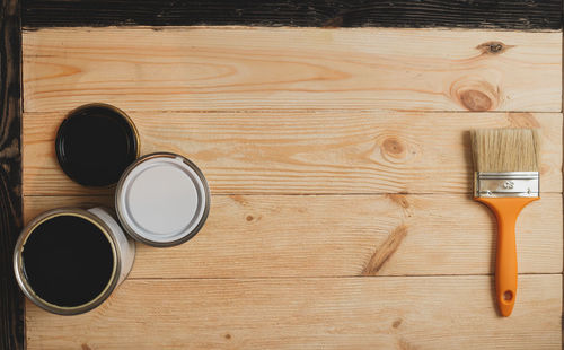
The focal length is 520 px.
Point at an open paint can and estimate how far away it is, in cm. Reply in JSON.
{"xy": [72, 259], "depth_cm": 51.6}
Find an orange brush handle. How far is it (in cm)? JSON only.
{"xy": [505, 247], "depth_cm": 56.8}
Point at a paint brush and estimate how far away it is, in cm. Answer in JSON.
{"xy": [507, 194], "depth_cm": 56.4}
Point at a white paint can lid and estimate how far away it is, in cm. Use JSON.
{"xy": [162, 199], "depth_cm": 52.5}
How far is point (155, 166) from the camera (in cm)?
52.7
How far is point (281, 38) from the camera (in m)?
0.57
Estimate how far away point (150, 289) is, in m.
0.57
